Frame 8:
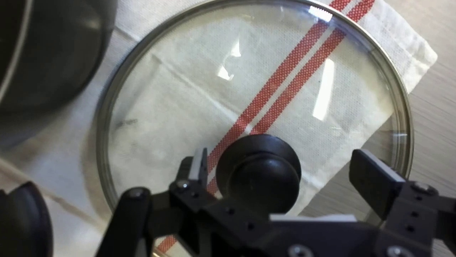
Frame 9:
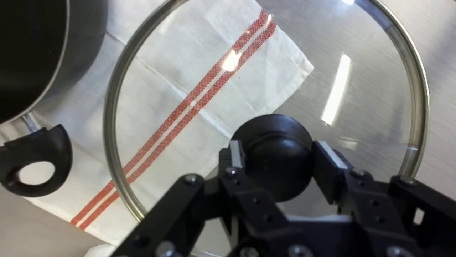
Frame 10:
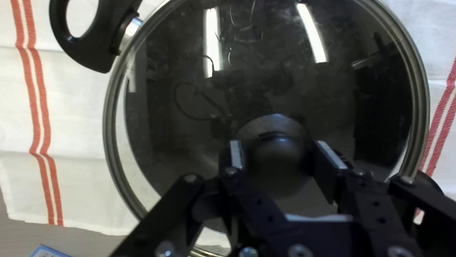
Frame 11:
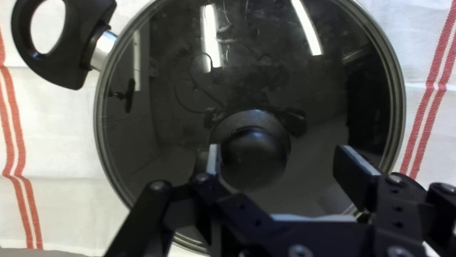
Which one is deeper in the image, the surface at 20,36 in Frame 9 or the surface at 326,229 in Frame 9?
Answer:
the surface at 20,36 in Frame 9
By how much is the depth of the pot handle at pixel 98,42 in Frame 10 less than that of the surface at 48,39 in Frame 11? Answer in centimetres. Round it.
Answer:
8 centimetres
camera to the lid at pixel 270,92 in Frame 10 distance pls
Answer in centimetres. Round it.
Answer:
20 centimetres
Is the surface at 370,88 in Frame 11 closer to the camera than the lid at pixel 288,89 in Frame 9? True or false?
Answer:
true
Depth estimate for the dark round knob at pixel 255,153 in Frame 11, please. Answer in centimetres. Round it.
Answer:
17 centimetres
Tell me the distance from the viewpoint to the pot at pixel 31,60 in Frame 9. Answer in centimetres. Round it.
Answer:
31 centimetres
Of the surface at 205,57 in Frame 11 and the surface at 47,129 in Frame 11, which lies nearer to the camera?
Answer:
the surface at 205,57 in Frame 11
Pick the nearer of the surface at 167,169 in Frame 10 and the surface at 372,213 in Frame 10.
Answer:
the surface at 372,213 in Frame 10
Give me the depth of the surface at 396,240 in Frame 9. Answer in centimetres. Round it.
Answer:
8 centimetres
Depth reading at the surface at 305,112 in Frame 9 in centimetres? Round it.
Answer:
33 centimetres
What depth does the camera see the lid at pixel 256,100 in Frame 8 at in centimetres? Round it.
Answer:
20 centimetres
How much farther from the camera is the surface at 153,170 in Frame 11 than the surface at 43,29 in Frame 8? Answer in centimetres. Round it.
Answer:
13 centimetres
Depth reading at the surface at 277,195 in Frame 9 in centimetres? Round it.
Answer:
17 centimetres
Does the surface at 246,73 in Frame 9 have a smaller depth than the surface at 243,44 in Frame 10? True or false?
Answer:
false
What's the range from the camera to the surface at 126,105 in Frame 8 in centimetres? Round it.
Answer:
20 centimetres
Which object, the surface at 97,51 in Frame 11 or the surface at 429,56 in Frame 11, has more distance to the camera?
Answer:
the surface at 429,56 in Frame 11
